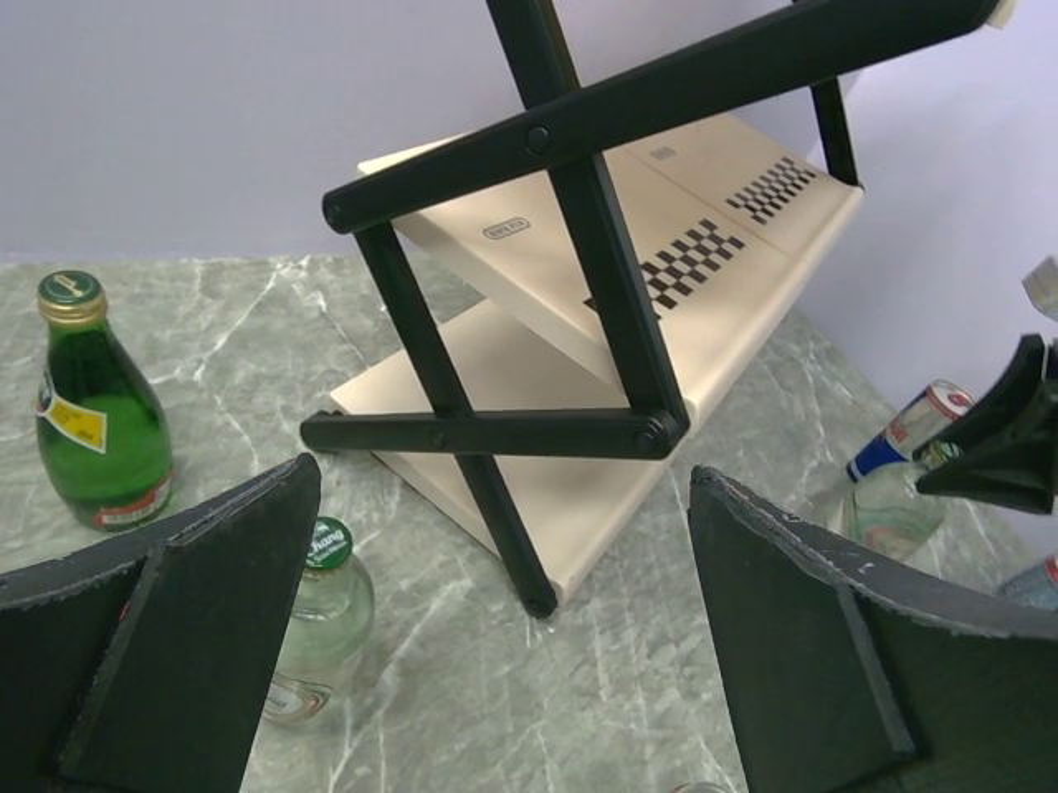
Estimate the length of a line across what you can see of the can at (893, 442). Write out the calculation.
Real span ≈ 13.8 cm
Edges: (850, 478), (960, 388)
Span in the image = √((960 − 850)² + (478 − 388)²) = 142 px
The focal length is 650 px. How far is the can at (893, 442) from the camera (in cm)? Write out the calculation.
Distance from the camera = focal length × real span ÷ span in the image = 650 × 13.8 ÷ 142 = 63.2 cm
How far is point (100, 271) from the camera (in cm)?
57.3
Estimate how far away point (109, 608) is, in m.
0.077
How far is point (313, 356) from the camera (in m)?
0.582
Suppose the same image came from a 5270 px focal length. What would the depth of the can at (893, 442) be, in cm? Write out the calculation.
Distance from the camera = focal length × real span ÷ span in the image = 5270 × 13.8 ÷ 142 = 512.2 cm
